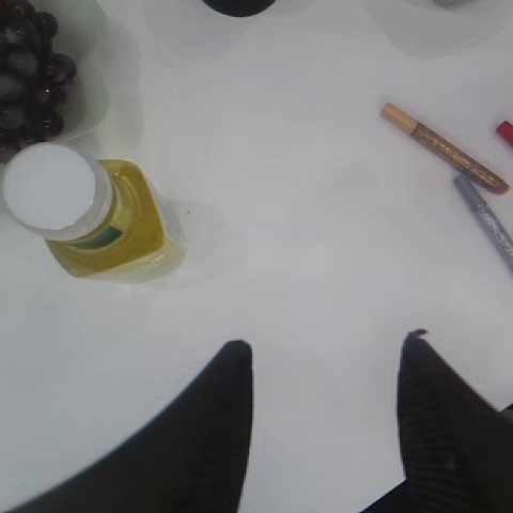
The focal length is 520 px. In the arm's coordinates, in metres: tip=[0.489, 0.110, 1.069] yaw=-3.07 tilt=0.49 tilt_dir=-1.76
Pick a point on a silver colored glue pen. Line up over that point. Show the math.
Silver colored glue pen: at (512, 255)
Spot straight below the gripper: (268, 317)
Error right in the picture ≈ 0.205 m
Error up in the picture ≈ 0.054 m
Picture right, in the arm's axes = (cos(yaw), sin(yaw)) = (cos(-3.07), sin(-3.07)) = (-0.997, -0.072)
Picture up, in the arm's axes = (-sin(yaw), cos(yaw)) = (0.072, -0.997)
Move = error right × picture right + error up × picture up = 0.205 × (-0.997, -0.072) + 0.054 × (0.072, -0.997) = (-0.200, -0.069) m
Goal = tip + move = (0.489, 0.110) + (-0.200, -0.069) = (0.289, 0.041) m
Distance to move = √((-0.200)² + (-0.069)²) = 0.212 m
Already lined up (within 0.02 m)? 0.212 ≥ 0.02, so no
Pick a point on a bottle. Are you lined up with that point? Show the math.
Bottle: at (98, 216)
Spot straight below the gripper: (268, 317)
Error right in the picture ≈ -0.083 m
Error up in the picture ≈ 0.052 m
Picture right, in the arm's axes = (cos(yaw), sin(yaw)) = (cos(-3.07), sin(-3.07)) = (-0.997, -0.072)
Picture up, in the arm's axes = (-sin(yaw), cos(yaw)) = (0.072, -0.997)
Move = error right × picture right + error up × picture up = -0.083 × (-0.997, -0.072) + 0.052 × (0.072, -0.997) = (0.086, -0.046) m
Goal = tip + move = (0.489, 0.110) + (0.086, -0.046) = (0.575, 0.064) m
Distance to move = √(0.086² + (-0.046)²) = 0.098 m
Lined up (within 0.02 m)? 0.098 ≥ 0.02, so no
